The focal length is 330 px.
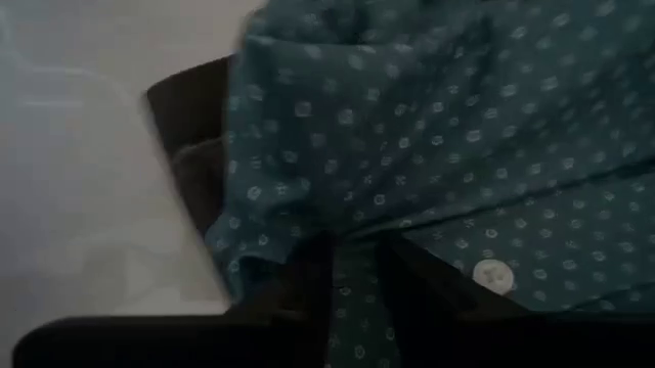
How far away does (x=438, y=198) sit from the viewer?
0.116m

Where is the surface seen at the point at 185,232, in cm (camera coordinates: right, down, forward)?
(-7.0, 2.2, 16.0)

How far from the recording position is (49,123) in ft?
0.500

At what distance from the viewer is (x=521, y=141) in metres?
0.119

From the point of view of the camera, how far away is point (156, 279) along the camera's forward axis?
15.7 centimetres

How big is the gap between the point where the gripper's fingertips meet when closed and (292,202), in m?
0.027

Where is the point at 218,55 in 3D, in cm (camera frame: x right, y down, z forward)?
(-5.6, -6.6, 16.5)

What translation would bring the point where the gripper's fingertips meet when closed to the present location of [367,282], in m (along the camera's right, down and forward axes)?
(0.002, 0.012, -0.003)

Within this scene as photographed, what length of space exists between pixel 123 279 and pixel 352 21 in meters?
0.151

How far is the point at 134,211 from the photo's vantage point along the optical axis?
15.7 centimetres

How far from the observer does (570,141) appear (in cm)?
12.3

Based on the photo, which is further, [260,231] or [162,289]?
[162,289]

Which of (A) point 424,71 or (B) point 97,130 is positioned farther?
(B) point 97,130

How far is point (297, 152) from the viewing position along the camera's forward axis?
10.2cm

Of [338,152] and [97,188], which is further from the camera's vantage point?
[97,188]

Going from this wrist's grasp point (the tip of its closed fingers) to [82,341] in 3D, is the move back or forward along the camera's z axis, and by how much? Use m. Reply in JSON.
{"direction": "back", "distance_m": 0.075}

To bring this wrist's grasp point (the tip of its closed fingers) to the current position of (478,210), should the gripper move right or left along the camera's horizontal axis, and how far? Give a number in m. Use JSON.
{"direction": "right", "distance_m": 0.042}

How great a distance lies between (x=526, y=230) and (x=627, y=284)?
0.112ft

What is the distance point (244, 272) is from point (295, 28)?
76 millimetres

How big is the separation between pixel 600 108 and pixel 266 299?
14.0 centimetres

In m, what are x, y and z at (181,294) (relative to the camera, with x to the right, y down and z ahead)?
(-0.071, 0.052, 0.158)

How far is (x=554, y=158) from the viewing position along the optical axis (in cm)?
12.2

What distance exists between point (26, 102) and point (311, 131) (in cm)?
14.6

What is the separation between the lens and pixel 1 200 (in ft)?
0.485
